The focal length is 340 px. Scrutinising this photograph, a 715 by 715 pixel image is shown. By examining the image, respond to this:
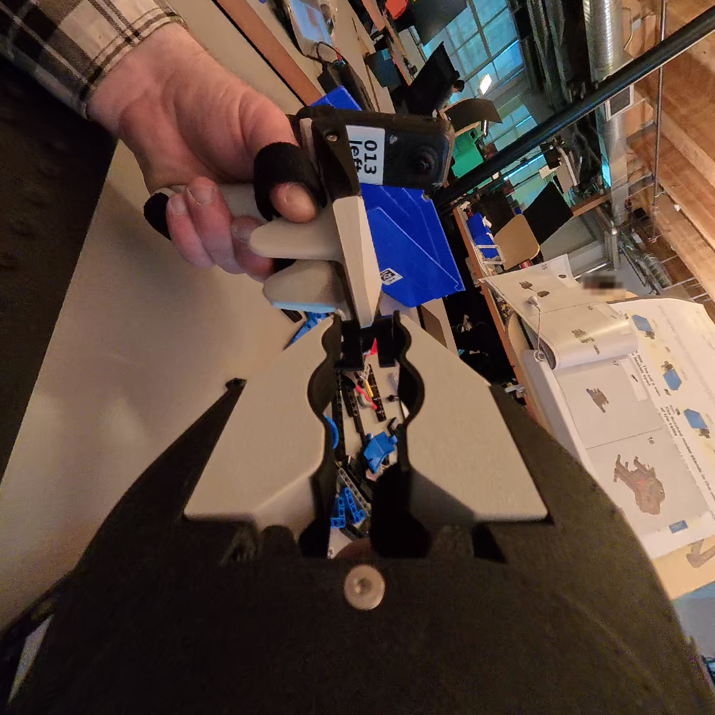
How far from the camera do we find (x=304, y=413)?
85 mm

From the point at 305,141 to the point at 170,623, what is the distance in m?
0.225

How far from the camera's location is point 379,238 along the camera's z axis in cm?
42.0

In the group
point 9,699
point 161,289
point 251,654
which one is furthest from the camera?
point 161,289

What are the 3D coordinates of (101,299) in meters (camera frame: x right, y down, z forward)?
(-0.152, -0.035, 0.208)

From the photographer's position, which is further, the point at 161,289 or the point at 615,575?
the point at 161,289

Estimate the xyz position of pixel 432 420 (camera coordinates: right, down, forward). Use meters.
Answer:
(0.018, 0.015, 0.083)

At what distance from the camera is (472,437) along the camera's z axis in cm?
7.8

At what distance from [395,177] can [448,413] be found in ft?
0.726

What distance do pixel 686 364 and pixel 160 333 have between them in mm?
605

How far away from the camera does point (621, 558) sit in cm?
5.6

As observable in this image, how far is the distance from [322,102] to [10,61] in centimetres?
34.2

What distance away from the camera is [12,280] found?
16.2cm

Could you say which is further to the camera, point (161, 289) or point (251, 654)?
point (161, 289)

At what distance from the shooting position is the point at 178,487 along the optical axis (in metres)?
0.069

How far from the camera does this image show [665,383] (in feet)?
1.379

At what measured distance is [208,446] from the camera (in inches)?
3.04

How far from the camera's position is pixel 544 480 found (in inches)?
2.70

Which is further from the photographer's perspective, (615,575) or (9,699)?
(9,699)

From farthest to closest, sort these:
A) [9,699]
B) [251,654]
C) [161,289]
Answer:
[161,289]
[9,699]
[251,654]

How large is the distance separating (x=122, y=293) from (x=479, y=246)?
92.70 inches

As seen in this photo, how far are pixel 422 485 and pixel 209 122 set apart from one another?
0.706 ft

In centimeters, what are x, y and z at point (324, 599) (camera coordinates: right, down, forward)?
(-0.5, 3.4, 4.9)
